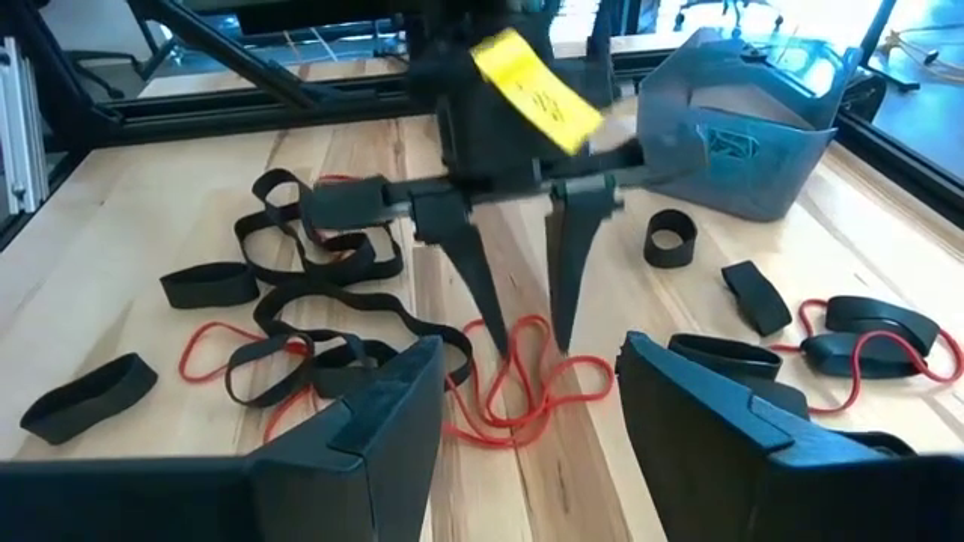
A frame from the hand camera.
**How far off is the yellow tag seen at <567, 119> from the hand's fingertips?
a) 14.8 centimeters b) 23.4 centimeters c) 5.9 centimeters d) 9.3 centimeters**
d

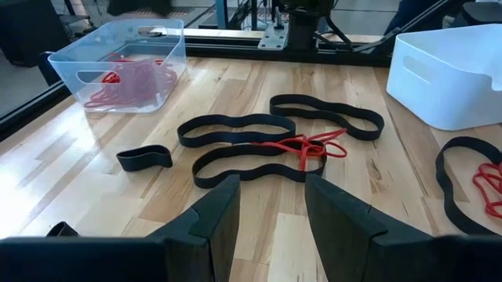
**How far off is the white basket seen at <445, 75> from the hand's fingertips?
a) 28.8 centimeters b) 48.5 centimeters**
a

